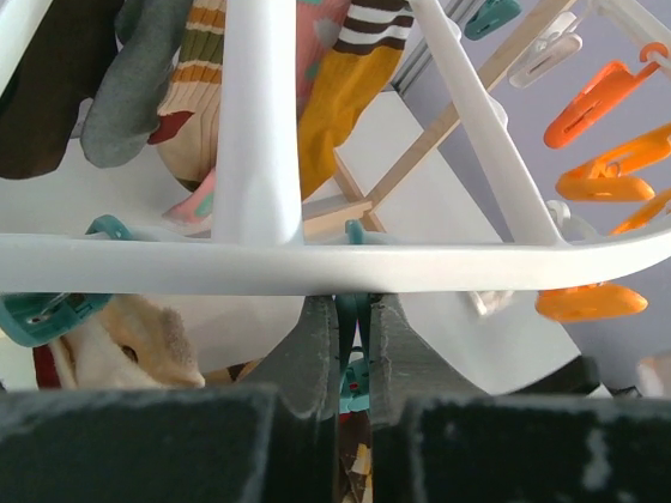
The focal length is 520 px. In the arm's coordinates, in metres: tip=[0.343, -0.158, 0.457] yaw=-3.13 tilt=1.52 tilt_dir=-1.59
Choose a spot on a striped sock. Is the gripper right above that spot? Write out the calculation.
Striped sock: at (321, 129)
Where the gripper would land: (359, 291)
Gap right in the picture ≈ 0.061 m, after correcting for the viewing angle (in raw pixels, the point is left of the landing spot)
Gap up in the picture ≈ 0.287 m
Picture right, in the arm's axes = (cos(yaw), sin(yaw)) = (cos(-3.13), sin(-3.13)) = (-1.000, -0.012)
Picture up, in the arm's axes = (-sin(yaw), cos(yaw)) = (0.012, -1.000)
Move = gap right * picture right + gap up * picture up = 0.061 * (-1.000, -0.012) + 0.287 * (0.012, -1.000) = (-0.058, -0.288) m
Goal = tip + move = (0.343, -0.158) + (-0.058, -0.288) = (0.285, -0.446) m
Length of the move = sqrt((-0.058)^2 + (-0.288)^2) = 0.294 m
Lined up (within 0.02 m)? 0.294 >= 0.02, so no
